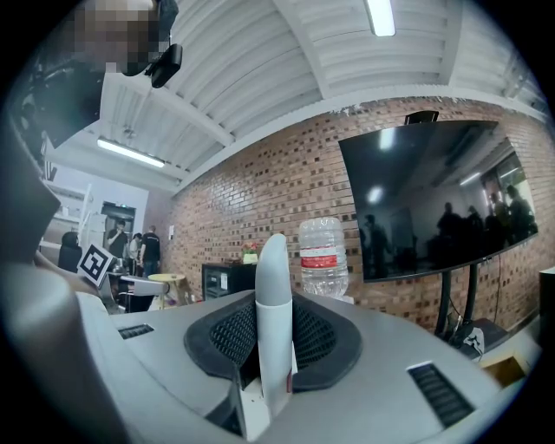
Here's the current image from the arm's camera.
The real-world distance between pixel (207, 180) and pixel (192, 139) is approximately 2.8 feet.
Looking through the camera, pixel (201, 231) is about 6.1 feet away.
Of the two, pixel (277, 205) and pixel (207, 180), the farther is pixel (207, 180).
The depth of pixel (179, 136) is 5.8 feet.
